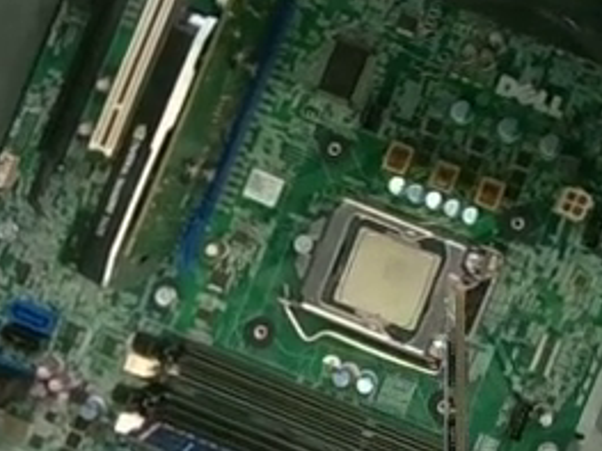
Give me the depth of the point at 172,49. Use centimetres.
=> 28.3
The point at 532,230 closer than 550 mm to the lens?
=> Yes.
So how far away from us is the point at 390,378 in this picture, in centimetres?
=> 34.3
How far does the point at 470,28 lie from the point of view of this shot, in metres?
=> 0.338
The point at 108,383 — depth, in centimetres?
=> 35.5
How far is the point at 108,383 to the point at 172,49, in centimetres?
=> 13.9
